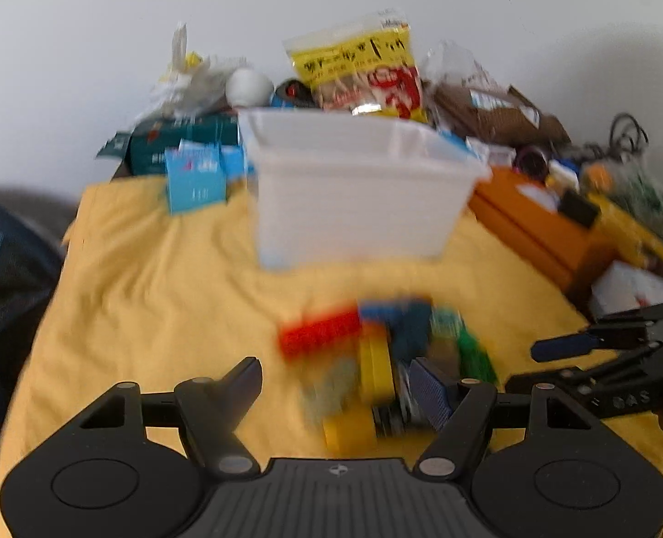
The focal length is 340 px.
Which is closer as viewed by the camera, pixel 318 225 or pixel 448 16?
pixel 318 225

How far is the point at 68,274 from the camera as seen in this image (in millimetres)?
284

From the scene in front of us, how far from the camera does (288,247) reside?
34.9cm

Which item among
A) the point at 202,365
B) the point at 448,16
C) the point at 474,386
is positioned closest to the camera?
the point at 474,386

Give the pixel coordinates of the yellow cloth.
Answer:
[152, 282]

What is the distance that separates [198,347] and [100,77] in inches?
26.79

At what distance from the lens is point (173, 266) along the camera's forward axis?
33.5 cm

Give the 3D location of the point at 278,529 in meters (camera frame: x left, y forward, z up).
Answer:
(0.008, 0.042, -0.041)

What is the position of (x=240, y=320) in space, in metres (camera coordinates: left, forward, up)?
(0.079, 0.289, -0.044)

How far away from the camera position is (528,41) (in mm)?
637

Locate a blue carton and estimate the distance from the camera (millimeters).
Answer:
(196, 182), 418 millimeters

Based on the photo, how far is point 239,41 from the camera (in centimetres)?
59.5

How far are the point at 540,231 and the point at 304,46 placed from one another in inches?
23.58

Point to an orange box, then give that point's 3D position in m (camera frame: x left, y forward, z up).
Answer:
(542, 232), at (-0.313, 0.437, 0.059)

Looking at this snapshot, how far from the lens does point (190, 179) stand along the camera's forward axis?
413 millimetres

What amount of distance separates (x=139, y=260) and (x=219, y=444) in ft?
1.087

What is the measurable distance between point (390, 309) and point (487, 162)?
39.6 cm

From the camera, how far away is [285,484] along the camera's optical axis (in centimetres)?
5.3

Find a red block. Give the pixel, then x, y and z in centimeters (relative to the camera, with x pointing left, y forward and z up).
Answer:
[320,335], at (0.9, 27.2, -5.3)

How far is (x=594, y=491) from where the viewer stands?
0.128 ft

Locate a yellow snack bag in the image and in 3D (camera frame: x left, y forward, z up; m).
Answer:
(358,67), at (-0.054, 0.604, 0.409)

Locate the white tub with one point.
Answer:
[358,191]

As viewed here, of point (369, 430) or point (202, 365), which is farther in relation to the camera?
point (202, 365)
